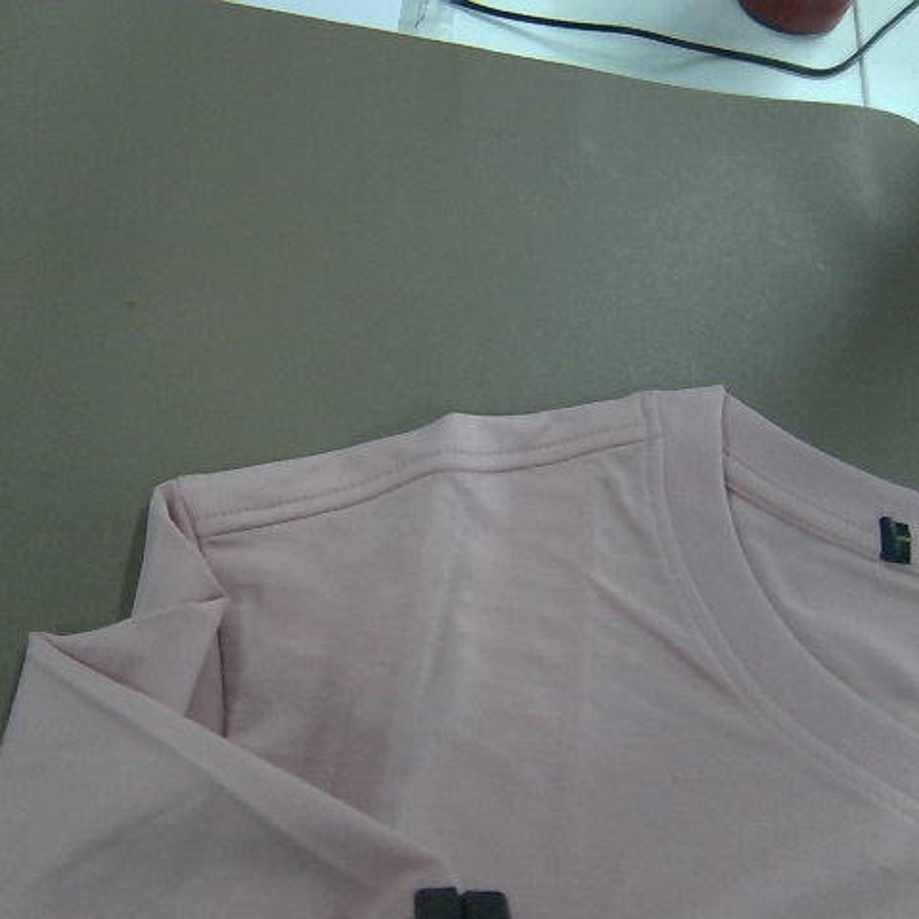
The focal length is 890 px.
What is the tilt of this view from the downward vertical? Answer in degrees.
25
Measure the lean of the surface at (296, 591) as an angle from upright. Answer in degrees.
89
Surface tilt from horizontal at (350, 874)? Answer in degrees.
27
